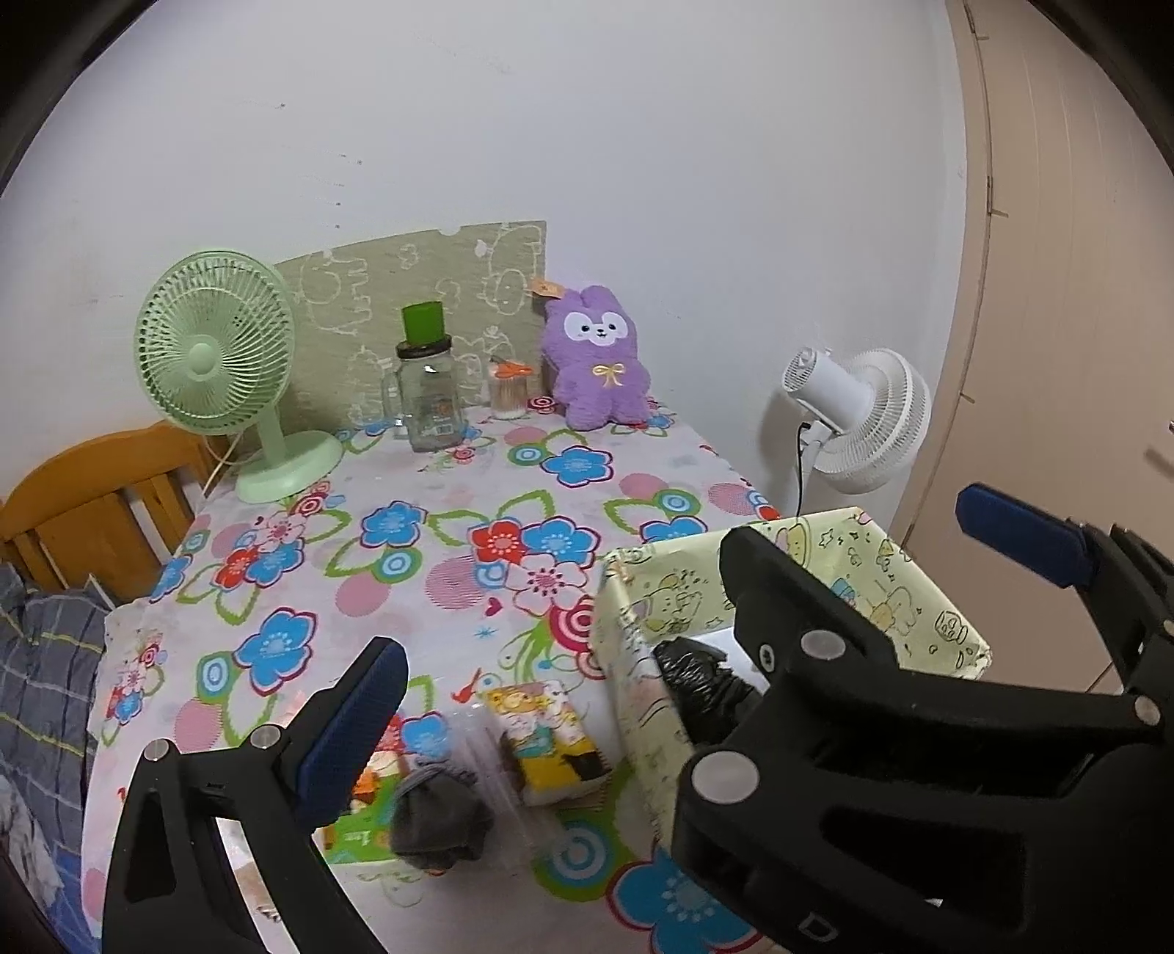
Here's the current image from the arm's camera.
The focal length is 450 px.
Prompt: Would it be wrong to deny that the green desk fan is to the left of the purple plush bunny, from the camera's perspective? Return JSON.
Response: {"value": "yes"}

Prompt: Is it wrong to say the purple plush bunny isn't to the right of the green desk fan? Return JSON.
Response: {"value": "yes"}

